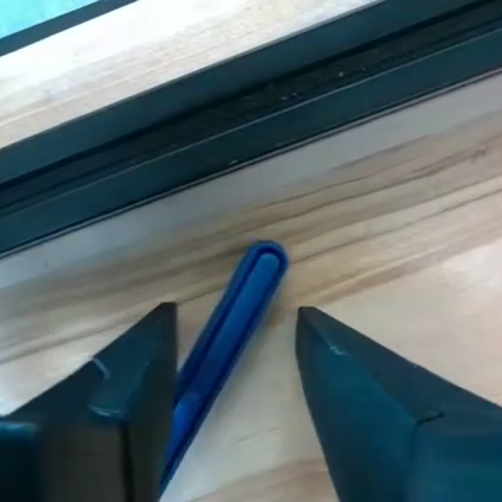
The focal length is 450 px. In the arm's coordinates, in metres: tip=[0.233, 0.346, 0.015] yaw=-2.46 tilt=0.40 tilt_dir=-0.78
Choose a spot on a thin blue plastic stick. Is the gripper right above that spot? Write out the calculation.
Thin blue plastic stick: at (229, 328)
Spot straight below the gripper: (238, 333)
Gap right in the picture ≈ -0.002 m
Gap up in the picture ≈ 0.002 m
Picture right, in the arm's axes = (cos(yaw), sin(yaw)) = (cos(-2.46), sin(-2.46)) = (-0.777, -0.630)
Picture up, in the arm's axes = (-sin(yaw), cos(yaw)) = (0.630, -0.777)
Move = gap right × picture right + gap up × picture up = -0.002 × (-0.777, -0.630) + 0.002 × (0.630, -0.777) = (0.003, 0.000) m
New position = tip + move = (0.233, 0.346) + (0.003, 0.000) = (0.236, 0.346) m
Distance to move = √(0.003² + 0.000²) = 0.003 m
Lined up (within 0.02 m)? 0.003 < 0.02, so yes
